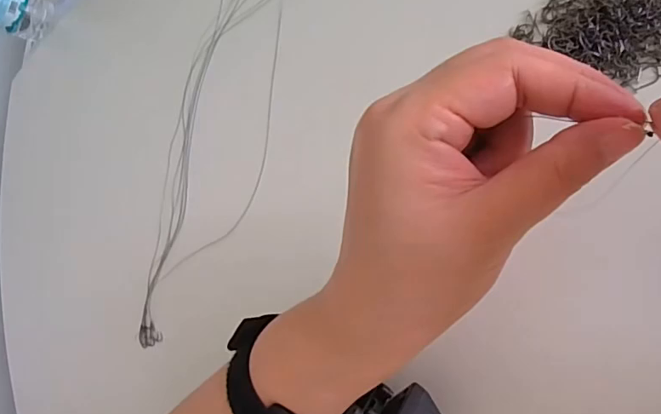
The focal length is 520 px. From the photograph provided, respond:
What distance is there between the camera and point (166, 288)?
387 mm

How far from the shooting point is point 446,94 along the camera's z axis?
151 millimetres

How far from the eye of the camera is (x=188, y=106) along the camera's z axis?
39.6 centimetres

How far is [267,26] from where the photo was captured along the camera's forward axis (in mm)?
360

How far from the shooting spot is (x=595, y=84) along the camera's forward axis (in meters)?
0.144

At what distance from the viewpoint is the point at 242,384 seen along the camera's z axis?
0.722ft

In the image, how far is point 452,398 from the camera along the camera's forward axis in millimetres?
243
